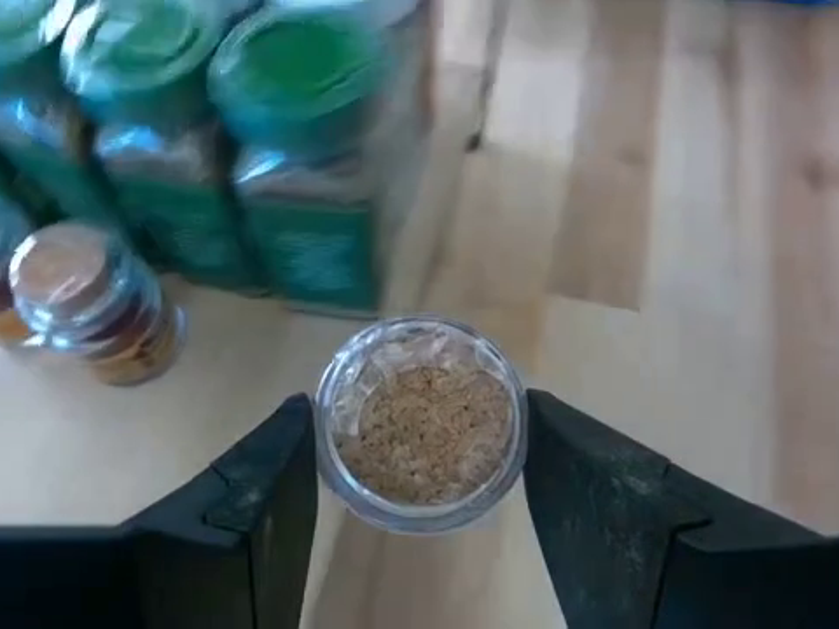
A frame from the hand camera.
- How wide should I open the fingers to get around the small spice jar at (102, 315) (millimetres)?
= 39
- Estimate the physical length of the small spice jar at (102, 315) from the picture. Measure in millimetres.
= 66
- Please tell me the depth of the green-lidded spice jar at (137, 51) as seen from the camera. Measure in millimetres.
= 142
- For this image, determine the depth of the small spice jar at (102, 315). Measure in millimetres.
= 176
